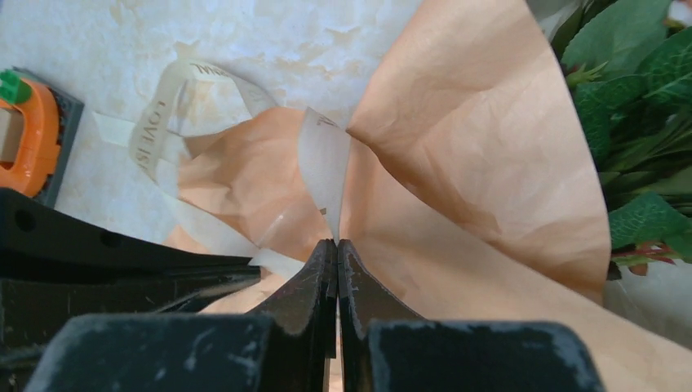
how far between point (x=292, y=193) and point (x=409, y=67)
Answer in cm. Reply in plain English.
Approximately 10.0 cm.
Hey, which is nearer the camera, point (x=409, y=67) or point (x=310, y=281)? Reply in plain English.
Point (x=310, y=281) is the nearer one.
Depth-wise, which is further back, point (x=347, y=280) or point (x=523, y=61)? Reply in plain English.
Point (x=523, y=61) is further away.
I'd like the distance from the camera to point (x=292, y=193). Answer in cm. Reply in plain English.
I'd estimate 21.0 cm.
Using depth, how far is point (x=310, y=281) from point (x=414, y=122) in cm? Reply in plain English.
Straight line: 9.6 cm.
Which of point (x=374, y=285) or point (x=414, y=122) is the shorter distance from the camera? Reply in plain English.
That would be point (x=374, y=285).
